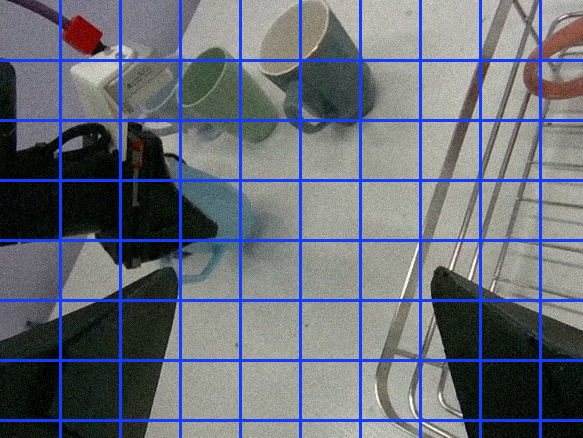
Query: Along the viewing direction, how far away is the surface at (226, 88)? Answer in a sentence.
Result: The depth at the surface at (226, 88) is 45.6 centimeters.
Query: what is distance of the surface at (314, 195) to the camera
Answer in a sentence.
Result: In this image, the depth of the surface at (314, 195) is roughly 45.2 centimeters.
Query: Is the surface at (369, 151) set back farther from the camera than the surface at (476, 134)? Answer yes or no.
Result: Yes
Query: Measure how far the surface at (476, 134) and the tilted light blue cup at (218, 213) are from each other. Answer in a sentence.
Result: A straight line from the surface at (476, 134) to the tilted light blue cup at (218, 213) would be 24.0 centimeters long.
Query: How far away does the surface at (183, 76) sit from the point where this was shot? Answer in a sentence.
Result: The surface at (183, 76) appears at a camera distance of 49.9 centimeters.
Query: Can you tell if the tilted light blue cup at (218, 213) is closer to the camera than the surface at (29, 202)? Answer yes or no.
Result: No
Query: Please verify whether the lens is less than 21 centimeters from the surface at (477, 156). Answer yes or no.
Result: No
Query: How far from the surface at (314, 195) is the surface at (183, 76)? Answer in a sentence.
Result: The real-world distance between the surface at (183, 76) and the surface at (314, 195) is approximately 20.8 centimeters.
